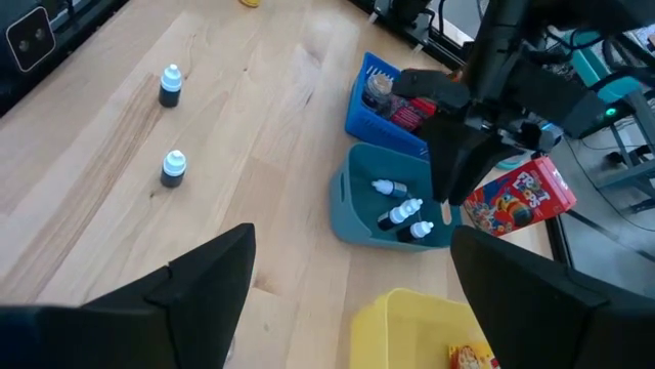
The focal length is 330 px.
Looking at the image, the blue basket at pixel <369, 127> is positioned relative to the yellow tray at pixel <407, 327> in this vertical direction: up.
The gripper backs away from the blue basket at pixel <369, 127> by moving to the left.
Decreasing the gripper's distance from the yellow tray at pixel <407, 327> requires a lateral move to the right.
